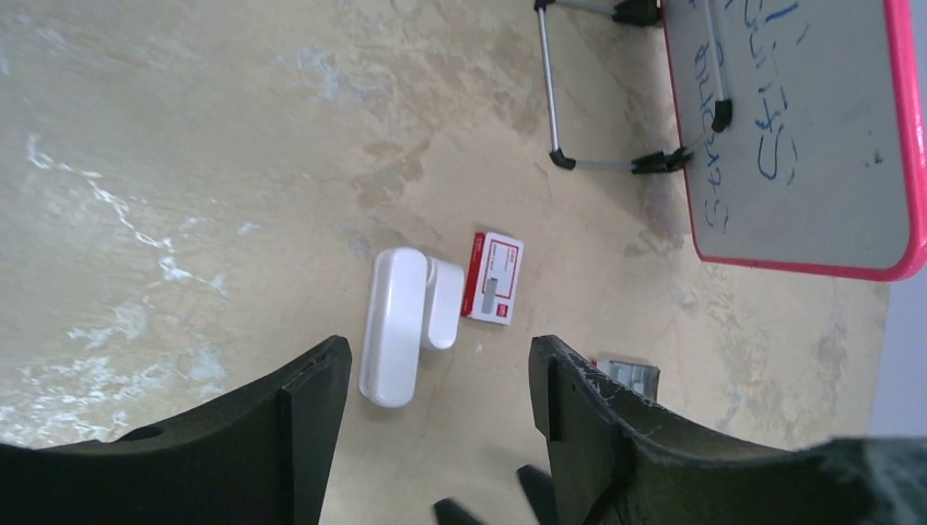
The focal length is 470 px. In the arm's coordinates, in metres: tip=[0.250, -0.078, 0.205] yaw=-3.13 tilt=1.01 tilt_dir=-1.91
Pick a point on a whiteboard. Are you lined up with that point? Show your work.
Whiteboard: at (806, 179)
Where the gripper would land if it went straight down: (318, 325)
Offset right in the image ≈ 0.211 m
Offset up in the image ≈ 0.081 m
Image right, in the arm's axes = (cos(yaw), sin(yaw)) = (cos(-3.13), sin(-3.13)) = (-1.000, -0.012)
Image up, in the arm's axes = (-sin(yaw), cos(yaw)) = (0.012, -1.000)
Move = offset right · image right + offset up · image up = 0.211 · (-1.000, -0.012) + 0.081 · (0.012, -1.000) = (-0.210, -0.084) m
Goal = tip + move = (0.250, -0.078) + (-0.210, -0.084) = (0.040, -0.162) m
Distance to move = √((-0.210)² + (-0.084)²) = 0.226 m
Lined up (within 0.02 m)? 0.226 ≥ 0.02, so no
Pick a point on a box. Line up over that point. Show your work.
Box: at (493, 256)
Where the gripper would land if it went straight down: (318, 325)
Offset right in the image ≈ 0.128 m
Offset up in the image ≈ 0.053 m
Image right, in the arm's axes = (cos(yaw), sin(yaw)) = (cos(-3.13), sin(-3.13)) = (-1.000, -0.012)
Image up, in the arm's axes = (-sin(yaw), cos(yaw)) = (0.012, -1.000)
Move = offset right · image right + offset up · image up = 0.128 · (-1.000, -0.012) + 0.053 · (0.012, -1.000) = (-0.127, -0.055) m
Goal = tip + move = (0.250, -0.078) + (-0.127, -0.055) = (0.123, -0.133) m
Distance to move = √((-0.127)² + (-0.055)²) = 0.138 m
Lined up before the move (within 0.02 m)? 0.138 ≥ 0.02, so no
